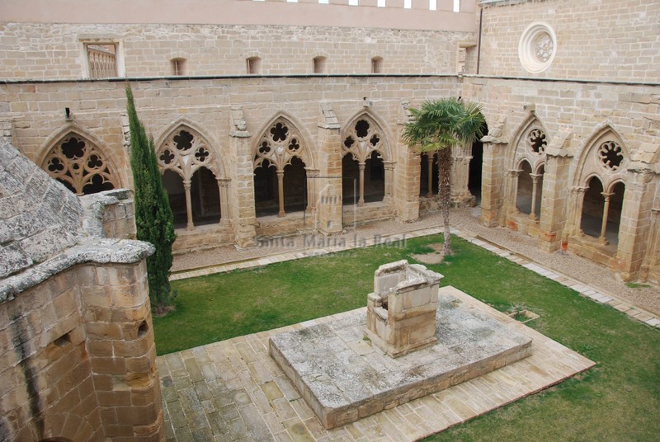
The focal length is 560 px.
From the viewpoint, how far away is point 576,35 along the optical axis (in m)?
17.7

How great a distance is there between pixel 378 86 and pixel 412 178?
279 centimetres

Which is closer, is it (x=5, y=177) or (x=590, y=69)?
(x=5, y=177)

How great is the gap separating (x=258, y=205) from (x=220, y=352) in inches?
385

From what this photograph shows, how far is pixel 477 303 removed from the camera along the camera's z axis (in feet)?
37.1

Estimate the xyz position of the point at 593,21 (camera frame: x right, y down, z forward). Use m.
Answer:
(8.07, -6.10, 17.11)

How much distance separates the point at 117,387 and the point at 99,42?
46.7 ft

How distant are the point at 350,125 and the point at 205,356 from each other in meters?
8.33

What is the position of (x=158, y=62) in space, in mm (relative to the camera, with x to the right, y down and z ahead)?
(-5351, -4964, 17469)

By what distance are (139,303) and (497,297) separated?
329 inches

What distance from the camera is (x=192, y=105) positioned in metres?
13.6

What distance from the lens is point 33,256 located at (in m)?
4.70

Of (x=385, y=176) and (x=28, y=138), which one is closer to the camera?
(x=28, y=138)

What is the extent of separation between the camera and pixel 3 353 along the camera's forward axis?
4.32 meters

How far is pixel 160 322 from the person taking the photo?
10.8 metres

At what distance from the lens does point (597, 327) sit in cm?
1041

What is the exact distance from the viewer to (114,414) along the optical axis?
18.1 ft

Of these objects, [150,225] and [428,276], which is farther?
[150,225]

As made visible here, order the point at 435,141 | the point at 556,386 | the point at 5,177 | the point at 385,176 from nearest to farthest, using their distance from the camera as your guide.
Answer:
1. the point at 5,177
2. the point at 556,386
3. the point at 435,141
4. the point at 385,176

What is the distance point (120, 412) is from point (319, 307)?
607cm

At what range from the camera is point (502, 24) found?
800 inches

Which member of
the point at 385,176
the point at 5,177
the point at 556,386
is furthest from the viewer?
the point at 385,176

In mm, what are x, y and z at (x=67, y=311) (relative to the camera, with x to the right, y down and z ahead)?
(-2334, 803, 4965)
